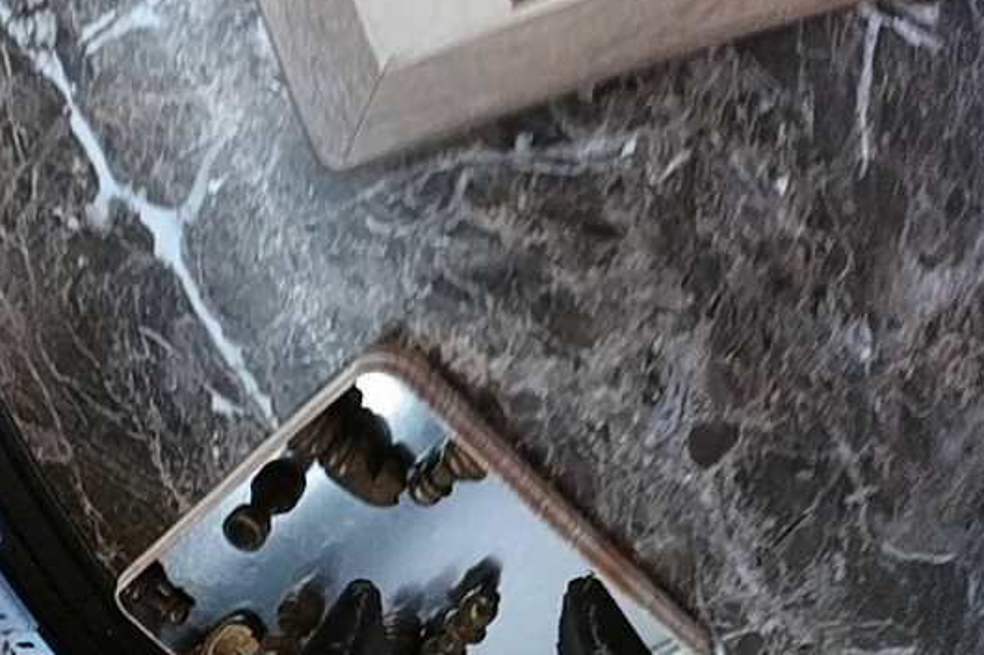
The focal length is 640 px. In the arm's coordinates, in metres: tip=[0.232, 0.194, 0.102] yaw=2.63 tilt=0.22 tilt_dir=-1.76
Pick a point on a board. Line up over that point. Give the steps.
Board: at (420, 28)
Where the gripper would land: (496, 392)
Error right in the image ≈ -0.016 m
Error up in the image ≈ 0.098 m
Image right, in the arm's axes = (cos(yaw), sin(yaw)) = (cos(2.63), sin(2.63)) = (-0.872, 0.490)
Image up, in the arm's axes = (-sin(yaw), cos(yaw)) = (-0.490, -0.872)
Move = error right × image right + error up × image up = -0.016 × (-0.872, 0.490) + 0.098 × (-0.490, -0.872) = (-0.034, -0.093) m
Goal = tip + move = (0.232, 0.194) + (-0.034, -0.093) = (0.198, 0.101) m
Length of the move = √((-0.034)² + (-0.093)²) = 0.099 m
Lined up to begin with (within 0.02 m)? 0.099 ≥ 0.02, so no
